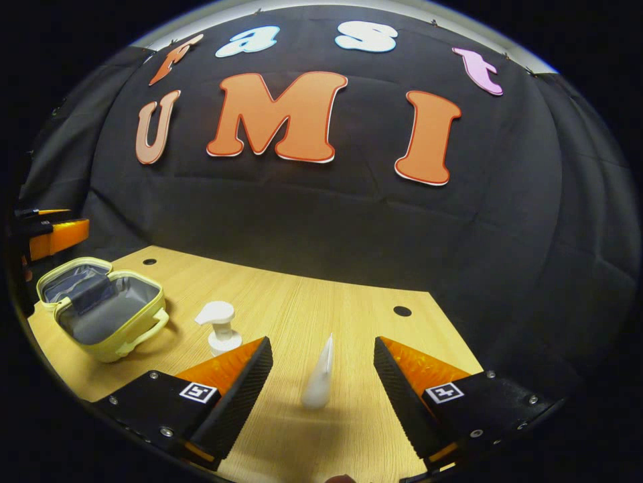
- Please estimate how far the white pump bottle seen at x=220, y=327 lies from the wooden table seen at x=319, y=302. Use m.
= 0.371
- What distance is the white pump bottle seen at x=220, y=327 from the camera at, in m?
= 0.187
- With the spot at x=333, y=382 as zero, what's the depth of the spot at x=471, y=200, in m?
= 0.198
- Give the depth of the wooden table seen at x=319, y=302 relative to the camera. Use m.
= 0.536
- Depth difference? the spot at x=452, y=188 vs. the spot at x=464, y=351. Use m.
= 0.129
- From this vantage point, how far off is the spot at x=270, y=261, in m?
= 0.636
- What distance is the spot at x=211, y=233 from the camera at, in m?
= 0.621
- Looking at this photo, what's the depth of the spot at x=317, y=148, in m?
= 0.486
